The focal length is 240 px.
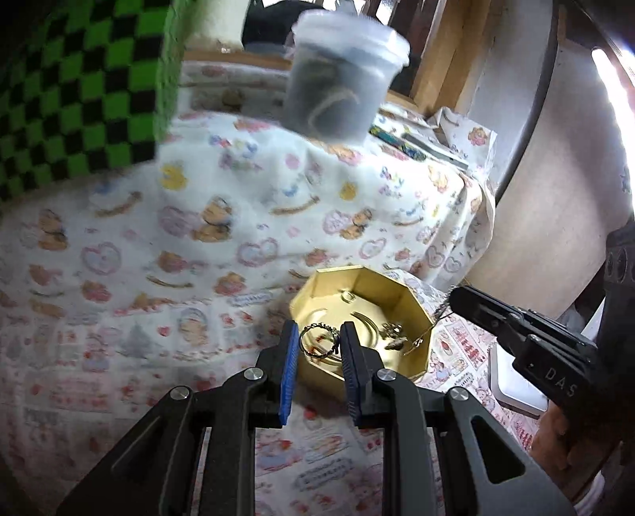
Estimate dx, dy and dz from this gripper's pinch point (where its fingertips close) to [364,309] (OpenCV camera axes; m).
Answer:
(0.050, 0.010, 0.113)

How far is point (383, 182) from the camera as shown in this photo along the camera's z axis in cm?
19.0

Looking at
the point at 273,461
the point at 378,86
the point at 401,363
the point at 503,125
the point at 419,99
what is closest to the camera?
the point at 273,461

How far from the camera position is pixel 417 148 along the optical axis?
23.7 centimetres

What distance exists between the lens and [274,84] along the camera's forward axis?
192 millimetres

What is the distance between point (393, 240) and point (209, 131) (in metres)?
0.220

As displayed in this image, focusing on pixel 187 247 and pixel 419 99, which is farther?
pixel 419 99

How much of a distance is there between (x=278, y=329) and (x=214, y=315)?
5.9 cm

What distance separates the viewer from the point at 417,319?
0.693ft

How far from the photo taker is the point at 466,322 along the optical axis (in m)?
0.290

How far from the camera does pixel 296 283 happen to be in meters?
0.250

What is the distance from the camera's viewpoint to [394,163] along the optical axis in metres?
0.189

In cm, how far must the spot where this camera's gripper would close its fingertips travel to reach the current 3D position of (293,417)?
8.1

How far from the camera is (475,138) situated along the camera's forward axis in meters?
0.274

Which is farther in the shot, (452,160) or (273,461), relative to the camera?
(452,160)

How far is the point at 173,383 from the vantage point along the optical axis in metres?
0.145

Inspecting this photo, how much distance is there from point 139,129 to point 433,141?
35.1cm

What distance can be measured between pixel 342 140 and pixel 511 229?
0.992 feet

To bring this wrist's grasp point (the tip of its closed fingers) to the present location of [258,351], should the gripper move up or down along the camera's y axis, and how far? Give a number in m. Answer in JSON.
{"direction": "down", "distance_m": 0.036}

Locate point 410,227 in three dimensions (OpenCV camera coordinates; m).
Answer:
(0.106, -0.042, 0.256)

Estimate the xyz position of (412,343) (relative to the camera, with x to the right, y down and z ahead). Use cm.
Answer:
(9.2, 7.5, 21.2)

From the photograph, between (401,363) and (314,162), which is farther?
(401,363)

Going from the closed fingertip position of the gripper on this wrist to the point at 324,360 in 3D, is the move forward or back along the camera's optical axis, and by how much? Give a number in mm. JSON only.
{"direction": "forward", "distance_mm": 62}

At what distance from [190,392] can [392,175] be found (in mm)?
202

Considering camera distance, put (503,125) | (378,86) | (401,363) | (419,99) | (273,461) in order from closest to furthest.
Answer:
1. (273,461)
2. (378,86)
3. (401,363)
4. (503,125)
5. (419,99)

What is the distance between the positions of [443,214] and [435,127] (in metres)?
0.160

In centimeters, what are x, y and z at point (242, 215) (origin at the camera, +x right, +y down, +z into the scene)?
(-5.2, -3.5, 16.6)
